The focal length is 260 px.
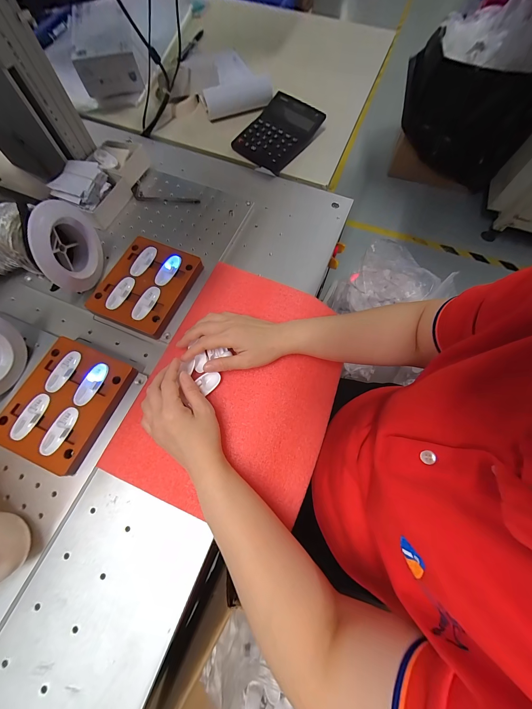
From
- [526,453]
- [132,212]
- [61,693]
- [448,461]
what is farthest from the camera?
[132,212]

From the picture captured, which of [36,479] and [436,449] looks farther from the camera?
[36,479]

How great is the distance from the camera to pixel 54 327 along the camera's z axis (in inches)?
15.82

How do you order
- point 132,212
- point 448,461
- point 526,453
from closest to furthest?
point 526,453 < point 448,461 < point 132,212

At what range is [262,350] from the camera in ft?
1.102

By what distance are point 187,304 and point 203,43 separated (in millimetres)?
774

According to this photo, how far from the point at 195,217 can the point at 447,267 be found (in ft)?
4.578

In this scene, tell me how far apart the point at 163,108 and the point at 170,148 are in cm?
7.9

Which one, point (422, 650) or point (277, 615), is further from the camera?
point (277, 615)

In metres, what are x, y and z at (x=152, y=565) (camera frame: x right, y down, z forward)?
(-0.130, 0.244, 0.292)

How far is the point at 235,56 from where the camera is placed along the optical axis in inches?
23.64

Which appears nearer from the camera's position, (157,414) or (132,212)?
(157,414)

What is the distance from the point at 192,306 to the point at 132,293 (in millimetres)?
89

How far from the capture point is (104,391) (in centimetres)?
34.0

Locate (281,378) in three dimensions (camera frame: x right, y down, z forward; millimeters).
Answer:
(22, 36, 365)

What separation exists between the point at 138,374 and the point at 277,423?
0.685 feet

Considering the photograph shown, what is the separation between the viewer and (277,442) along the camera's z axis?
341 mm

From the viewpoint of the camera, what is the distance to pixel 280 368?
1.214ft

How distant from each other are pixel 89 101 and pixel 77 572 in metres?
0.872

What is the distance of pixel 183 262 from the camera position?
1.347 feet

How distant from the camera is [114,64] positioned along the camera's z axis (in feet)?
1.764

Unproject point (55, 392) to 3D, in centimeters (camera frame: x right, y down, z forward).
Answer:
(-27.7, 5.0, 33.7)

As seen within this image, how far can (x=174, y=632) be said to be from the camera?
0.273 metres
